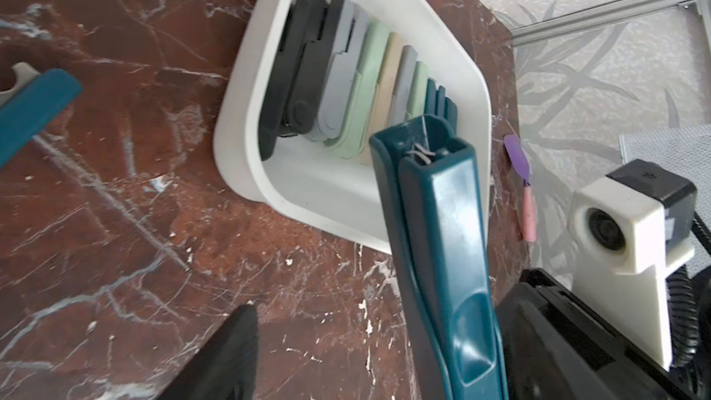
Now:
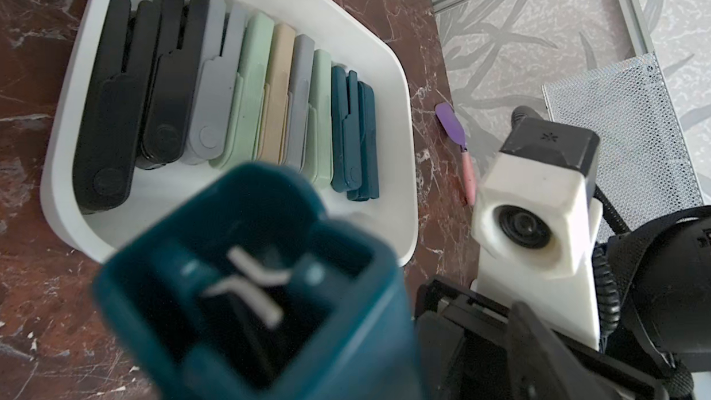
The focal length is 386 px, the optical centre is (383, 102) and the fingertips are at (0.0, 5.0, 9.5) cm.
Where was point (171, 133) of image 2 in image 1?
[306, 109]
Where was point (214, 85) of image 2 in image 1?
[339, 76]
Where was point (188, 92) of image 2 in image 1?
[321, 77]
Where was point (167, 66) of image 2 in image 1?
[309, 52]
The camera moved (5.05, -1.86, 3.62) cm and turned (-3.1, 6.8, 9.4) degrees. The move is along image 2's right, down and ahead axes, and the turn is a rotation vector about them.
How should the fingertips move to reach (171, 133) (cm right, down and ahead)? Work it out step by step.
In image 1: (306, 109)
Lens distortion: small
With the camera's turn undone = (306, 109) rotated by (3.1, -6.8, -9.4) degrees = (258, 105)
Disparity in x = 258 - 171 = 87 px
Pixels from centre = 258 - 383 = -125 px
Depth = (focal length × move right - pixels from centre × move ahead) / disparity = (386 × 5.05 - (-125) × 3.62) / 87 = (1949.3 - (-452.5)) / 87 = 2401.8 / 87 = 27.6 cm
Right of the camera ≈ -15.2 cm
Down from the camera ≈ 2.0 cm
Offset = (right, down, depth) - fingertips = (-15.2, 2.0, 27.6) - (0.0, 5.0, 9.5) = (-15.2, -3.0, 18.1) cm
If I closed now, would that point be between the fingertips? no
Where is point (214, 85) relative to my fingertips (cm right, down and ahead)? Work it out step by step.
In image 1: (339, 76)
Lens distortion: small
With the camera's turn undone = (339, 76) rotated by (3.1, -6.8, -9.4) degrees = (286, 66)
Disparity in x = 286 - 214 = 72 px
Pixels from centre = 286 - 383 = -97 px
Depth = (focal length × move right - pixels from centre × move ahead) / disparity = (386 × 5.05 - (-97) × 3.62) / 72 = (1949.3 - (-351.14)) / 72 = 2300.44 / 72 = 32.0 cm
Right of the camera = (x - centre x) × depth / focal length = (214 - 383) × 32.0 / 386 = -14.0 cm
Down from the camera = (y - centre y) × depth / focal length = (85 - 102) × 32.0 / 386 = -1.4 cm
Offset = (right, down, depth) - fingertips = (-14.0, -1.4, 32.0) - (0.0, 5.0, 9.5) = (-14.0, -6.4, 22.5) cm
If I closed now, would that point be between the fingertips? no
